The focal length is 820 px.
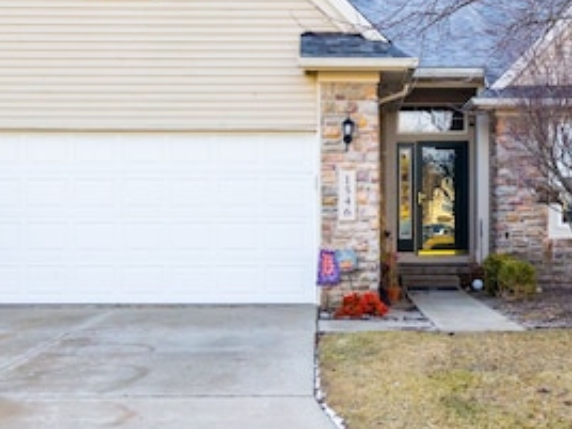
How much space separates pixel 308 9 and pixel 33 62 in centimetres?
345

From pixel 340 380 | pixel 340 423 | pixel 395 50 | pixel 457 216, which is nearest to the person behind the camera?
pixel 340 423

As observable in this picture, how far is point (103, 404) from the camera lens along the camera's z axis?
592 cm

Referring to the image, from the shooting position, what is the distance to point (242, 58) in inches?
405

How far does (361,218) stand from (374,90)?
160cm

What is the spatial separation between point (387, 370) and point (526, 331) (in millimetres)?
2447

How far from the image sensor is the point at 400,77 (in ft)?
35.1

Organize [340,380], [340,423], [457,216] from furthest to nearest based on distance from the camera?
[457,216] → [340,380] → [340,423]

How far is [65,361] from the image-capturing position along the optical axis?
7.30 metres

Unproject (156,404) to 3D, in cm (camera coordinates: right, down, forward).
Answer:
(-86, 129, 590)

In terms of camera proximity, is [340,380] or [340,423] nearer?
[340,423]

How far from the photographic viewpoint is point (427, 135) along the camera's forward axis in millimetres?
13369

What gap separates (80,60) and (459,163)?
20.6ft

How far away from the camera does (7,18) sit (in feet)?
34.4

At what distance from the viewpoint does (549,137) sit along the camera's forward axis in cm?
1038

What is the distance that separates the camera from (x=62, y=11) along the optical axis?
10.4 meters

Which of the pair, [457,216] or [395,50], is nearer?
[395,50]

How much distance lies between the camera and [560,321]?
931 centimetres

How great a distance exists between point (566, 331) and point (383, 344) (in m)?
2.15

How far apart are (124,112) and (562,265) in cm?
664

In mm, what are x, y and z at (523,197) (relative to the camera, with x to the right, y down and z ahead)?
(3566, -251, 11994)

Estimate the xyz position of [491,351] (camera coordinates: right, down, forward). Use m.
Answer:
(1.91, 1.26, 7.54)
